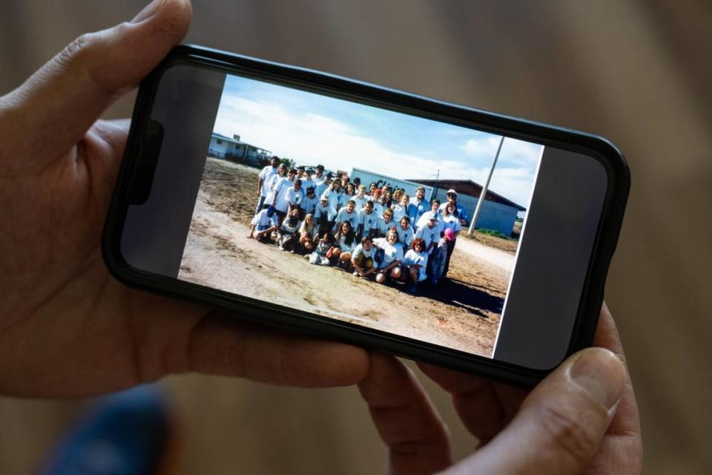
[request] What's the as-the-crow-flies distance from the black phone case seen at (343, 327) to the spot at (199, 146)? Roughly is fine.
[reply] about 7 centimeters
[request] From the camera's point of view, is the spot at (570, 291) or the spot at (180, 329) farther away?
[reply] the spot at (180, 329)
[request] Looking at this photo, what's the depth of the black phone case seen at (343, 327)? Roughly is fine.
[reply] about 21 centimeters
